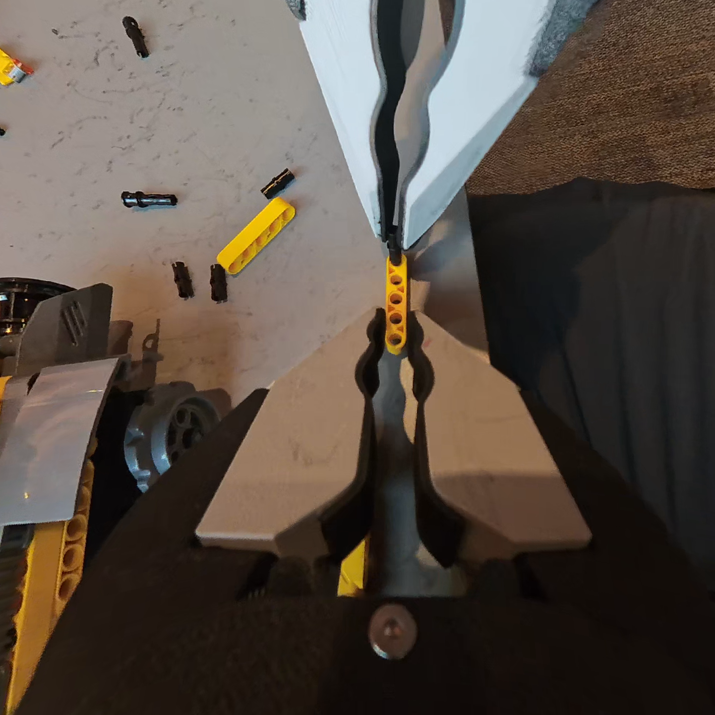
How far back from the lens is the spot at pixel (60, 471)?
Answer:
10 cm.
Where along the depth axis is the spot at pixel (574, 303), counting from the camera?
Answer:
23 cm.
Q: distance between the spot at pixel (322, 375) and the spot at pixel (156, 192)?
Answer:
16 cm.
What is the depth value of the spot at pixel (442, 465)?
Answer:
8 cm.
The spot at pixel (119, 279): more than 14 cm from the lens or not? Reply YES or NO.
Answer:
YES.
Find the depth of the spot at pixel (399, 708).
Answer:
4 cm.
